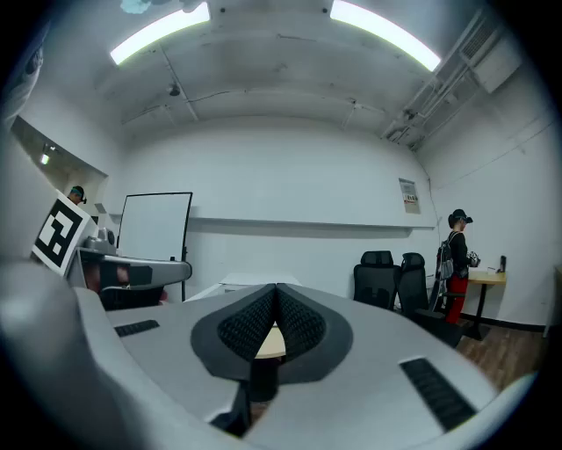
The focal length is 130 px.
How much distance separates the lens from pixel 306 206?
136.1cm

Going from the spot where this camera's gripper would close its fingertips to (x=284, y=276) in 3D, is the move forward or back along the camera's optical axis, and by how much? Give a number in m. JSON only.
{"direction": "forward", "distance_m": 0.763}

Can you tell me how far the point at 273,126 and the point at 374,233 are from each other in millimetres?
1899

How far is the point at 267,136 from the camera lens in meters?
1.497

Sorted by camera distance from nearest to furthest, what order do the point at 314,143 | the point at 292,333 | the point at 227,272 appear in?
the point at 292,333 → the point at 227,272 → the point at 314,143

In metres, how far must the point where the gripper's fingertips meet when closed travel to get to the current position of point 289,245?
1.312

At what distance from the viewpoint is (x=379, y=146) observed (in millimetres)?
1612

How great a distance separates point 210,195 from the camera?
1327 millimetres

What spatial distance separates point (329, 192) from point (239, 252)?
1182 mm

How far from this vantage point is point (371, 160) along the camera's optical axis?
60.62 inches

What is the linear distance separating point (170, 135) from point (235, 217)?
1.743m

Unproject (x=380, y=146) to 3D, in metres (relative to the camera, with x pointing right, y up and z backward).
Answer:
(1.530, 1.158, -1.614)

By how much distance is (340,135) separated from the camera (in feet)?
5.184

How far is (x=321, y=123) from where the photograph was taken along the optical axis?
1.602 meters

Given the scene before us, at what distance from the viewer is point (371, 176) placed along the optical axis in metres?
1.489

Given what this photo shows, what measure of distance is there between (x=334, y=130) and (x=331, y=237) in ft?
4.873

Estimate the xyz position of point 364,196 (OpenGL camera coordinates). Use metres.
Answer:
(0.994, 0.296, -1.426)

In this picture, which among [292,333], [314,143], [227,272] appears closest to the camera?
[292,333]

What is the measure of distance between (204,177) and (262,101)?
47.86 inches

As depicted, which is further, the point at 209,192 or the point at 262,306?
the point at 209,192

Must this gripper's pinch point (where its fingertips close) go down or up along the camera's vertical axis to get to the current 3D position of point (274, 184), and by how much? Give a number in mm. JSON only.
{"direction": "up", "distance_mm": 449}

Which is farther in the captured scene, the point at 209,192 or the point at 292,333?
the point at 209,192

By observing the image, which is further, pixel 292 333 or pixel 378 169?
pixel 378 169

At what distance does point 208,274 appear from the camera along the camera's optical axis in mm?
1302

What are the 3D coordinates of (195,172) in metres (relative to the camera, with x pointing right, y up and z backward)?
(-1.025, 0.574, -1.362)

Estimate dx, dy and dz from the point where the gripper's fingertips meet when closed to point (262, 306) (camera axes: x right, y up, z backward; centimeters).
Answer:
(-0.7, -0.9, 2.0)

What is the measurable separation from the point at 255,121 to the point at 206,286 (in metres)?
2.151
